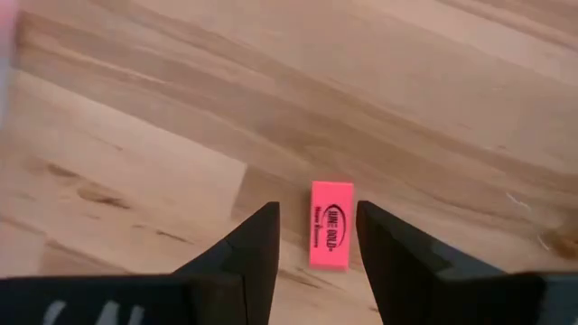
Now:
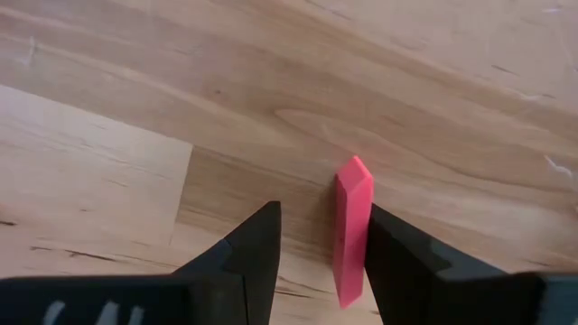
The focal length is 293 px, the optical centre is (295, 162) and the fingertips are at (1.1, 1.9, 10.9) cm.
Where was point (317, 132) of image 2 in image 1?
[331, 162]
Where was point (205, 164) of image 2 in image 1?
[254, 178]
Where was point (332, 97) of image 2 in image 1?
[343, 138]
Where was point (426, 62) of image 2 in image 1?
[408, 119]
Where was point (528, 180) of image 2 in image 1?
[493, 209]
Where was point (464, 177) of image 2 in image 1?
[441, 203]
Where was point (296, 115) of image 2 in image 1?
[318, 149]
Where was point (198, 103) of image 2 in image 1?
[253, 137]
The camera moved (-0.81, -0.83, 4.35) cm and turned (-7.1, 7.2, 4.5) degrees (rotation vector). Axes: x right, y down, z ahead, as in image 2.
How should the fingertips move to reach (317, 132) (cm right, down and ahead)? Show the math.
In image 1: (331, 162)
Lens distortion: small
Corrected for the turn = (331, 162) rotated by (7.1, -7.2, -4.5) degrees = (293, 124)
Parallax in x = 293 - 317 = -24 px
Pixels from centre = 293 - 295 = -2 px
Depth = (focal length * move right - pixels from centre * move ahead) / parallax = (293 * (-0.81) - (-2) * 4.35) / (-24) = (-237.33 - (-8.7)) / (-24) = -228.63 / (-24) = 9.5 cm
Right of the camera = (x - centre x) * depth / focal length = (317 - 295) * 9.5 / 293 = 0.7 cm
Down from the camera = (y - centre y) * depth / focal length = (132 - 162) * 9.5 / 293 = -1.0 cm
From the fingertips = (right, down, depth) - fingertips = (0.7, -1.0, 9.5) - (1.1, 1.9, 10.9) = (-0.4, -2.9, -1.4) cm
Between the fingers? no
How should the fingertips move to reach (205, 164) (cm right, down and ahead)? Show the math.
In image 1: (254, 178)
Lens distortion: small
Corrected for the turn = (254, 178) rotated by (7.1, -7.2, -4.5) degrees = (216, 146)
Parallax in y = 146 - 164 = -18 px
Pixels from centre = 146 - 162 = -16 px
Depth = (focal length * move down - pixels from centre * move ahead) / parallax = (293 * (-0.83) - (-16) * 4.35) / (-18) = (-243.19 - (-69.6)) / (-18) = -173.59 / (-18) = 9.6 cm
Right of the camera = (x - centre x) * depth / focal length = (205 - 295) * 9.6 / 293 = -2.9 cm
Down from the camera = (y - centre y) * depth / focal length = (164 - 162) * 9.6 / 293 = 0.1 cm
From the fingertips = (right, down, depth) - fingertips = (-2.9, 0.1, 9.6) - (1.1, 1.9, 10.9) = (-4.0, -1.8, -1.3) cm
Between the fingers? no
